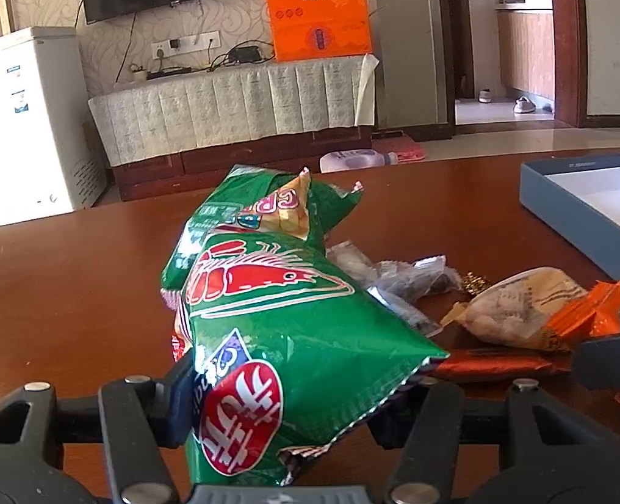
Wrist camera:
farther object (the point at (x=587, y=326) | the green bag at (x=284, y=334)): point at (x=587, y=326)
the point at (x=580, y=112) camera depth (cm): 244
Euclidean distance the point at (x=587, y=326) to the green bag at (x=284, y=334) (cm): 11
nearest pick (the point at (x=102, y=48), the point at (x=295, y=9)): point at (x=295, y=9)
more remote of the point at (x=140, y=105) and the point at (x=542, y=62): point at (x=542, y=62)
